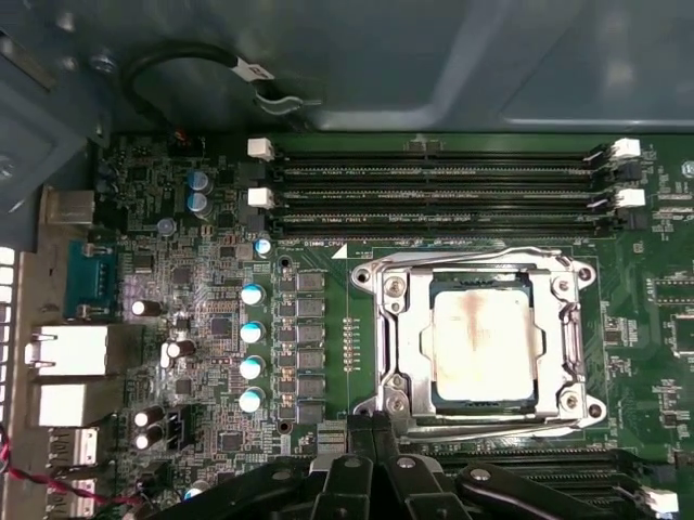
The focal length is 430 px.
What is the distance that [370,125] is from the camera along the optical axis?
7.33 inches

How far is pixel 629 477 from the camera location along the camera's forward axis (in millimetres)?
164

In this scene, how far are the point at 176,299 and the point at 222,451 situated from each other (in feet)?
0.209

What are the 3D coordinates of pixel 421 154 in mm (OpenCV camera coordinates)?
(33, -47, 184)

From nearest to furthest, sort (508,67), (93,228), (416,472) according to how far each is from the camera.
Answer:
(416,472)
(508,67)
(93,228)

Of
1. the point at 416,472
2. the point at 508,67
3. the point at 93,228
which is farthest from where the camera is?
the point at 93,228

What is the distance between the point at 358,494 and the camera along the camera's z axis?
0.089m

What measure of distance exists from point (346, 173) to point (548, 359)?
111 mm

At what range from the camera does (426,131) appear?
18.6cm

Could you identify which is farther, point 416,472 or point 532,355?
point 532,355

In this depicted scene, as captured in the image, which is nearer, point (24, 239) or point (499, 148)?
point (24, 239)

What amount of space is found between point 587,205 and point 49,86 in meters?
0.196

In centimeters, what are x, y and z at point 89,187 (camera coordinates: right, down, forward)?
(-10.5, -3.1, 17.5)

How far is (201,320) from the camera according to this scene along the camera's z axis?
6.91 inches

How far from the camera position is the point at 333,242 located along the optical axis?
181mm

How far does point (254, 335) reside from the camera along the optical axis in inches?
6.57

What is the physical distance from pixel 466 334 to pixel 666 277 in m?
0.093

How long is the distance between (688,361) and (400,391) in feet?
0.404

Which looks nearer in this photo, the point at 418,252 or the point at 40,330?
the point at 40,330

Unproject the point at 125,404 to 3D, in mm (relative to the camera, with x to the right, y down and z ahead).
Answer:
(-88, 56, 171)

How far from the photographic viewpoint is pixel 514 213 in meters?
0.182

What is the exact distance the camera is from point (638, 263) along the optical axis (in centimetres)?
18.3

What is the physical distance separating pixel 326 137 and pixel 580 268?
0.399 feet
